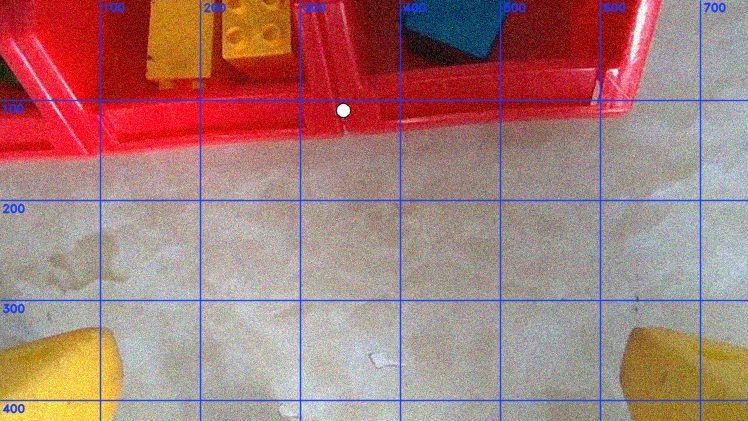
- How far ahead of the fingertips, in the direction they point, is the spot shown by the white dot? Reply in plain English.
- It's 13 cm.
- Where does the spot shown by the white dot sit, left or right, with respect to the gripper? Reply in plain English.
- Left for the spot shown by the white dot.
